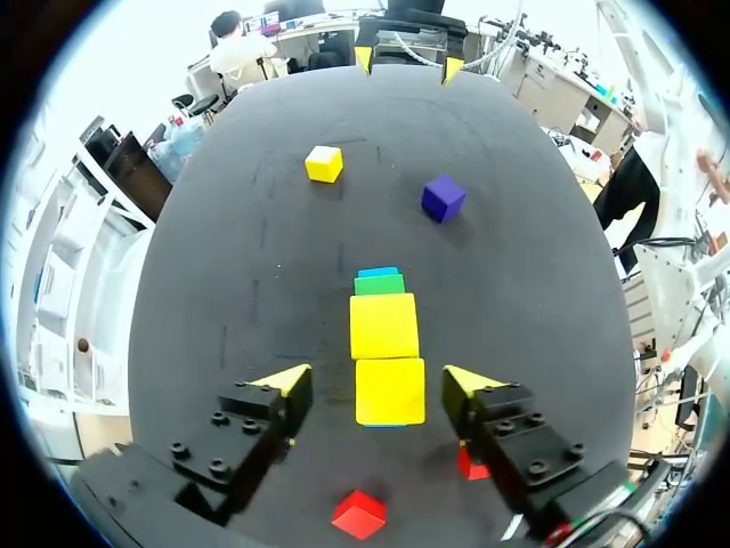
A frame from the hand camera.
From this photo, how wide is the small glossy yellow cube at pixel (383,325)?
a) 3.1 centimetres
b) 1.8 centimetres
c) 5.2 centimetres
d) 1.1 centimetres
a)
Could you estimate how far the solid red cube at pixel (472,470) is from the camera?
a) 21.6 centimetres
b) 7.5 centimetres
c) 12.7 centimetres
c)
